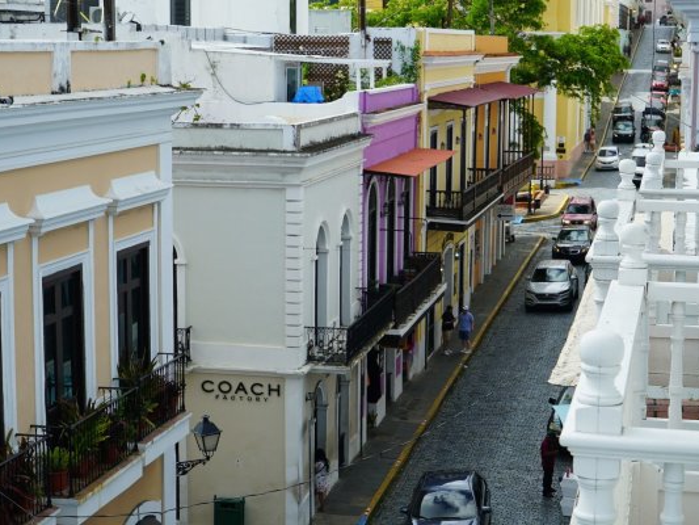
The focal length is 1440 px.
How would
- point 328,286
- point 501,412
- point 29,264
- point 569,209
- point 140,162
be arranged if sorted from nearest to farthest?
point 29,264 → point 140,162 → point 328,286 → point 501,412 → point 569,209

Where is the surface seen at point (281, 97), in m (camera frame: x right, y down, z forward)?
(-1.33, -3.21, 28.12)

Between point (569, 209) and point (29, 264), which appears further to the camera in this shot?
point (569, 209)

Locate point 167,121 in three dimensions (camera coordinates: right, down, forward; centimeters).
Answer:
(-210, -162, 1660)

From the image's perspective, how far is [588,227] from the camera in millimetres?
48509

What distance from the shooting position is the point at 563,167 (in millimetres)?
64738

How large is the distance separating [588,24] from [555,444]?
48262 millimetres

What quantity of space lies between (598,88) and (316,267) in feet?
93.9

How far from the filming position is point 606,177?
214 feet

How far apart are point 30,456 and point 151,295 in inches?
144

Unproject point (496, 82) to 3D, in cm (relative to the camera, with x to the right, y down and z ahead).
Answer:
(458, -562, 4481)

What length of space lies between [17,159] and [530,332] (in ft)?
85.1

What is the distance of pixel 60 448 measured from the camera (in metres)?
13.9

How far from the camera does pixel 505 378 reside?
33.2 meters

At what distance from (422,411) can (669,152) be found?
2629 centimetres

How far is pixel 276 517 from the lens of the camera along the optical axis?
23.3m

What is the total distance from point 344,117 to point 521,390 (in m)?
9.15

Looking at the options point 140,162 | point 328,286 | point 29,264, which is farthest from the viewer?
point 328,286

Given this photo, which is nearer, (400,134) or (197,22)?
(400,134)

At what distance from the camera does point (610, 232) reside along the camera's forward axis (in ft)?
27.8

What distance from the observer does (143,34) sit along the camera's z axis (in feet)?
86.6

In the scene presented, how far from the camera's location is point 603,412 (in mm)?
4878

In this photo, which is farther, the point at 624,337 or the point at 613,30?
the point at 613,30
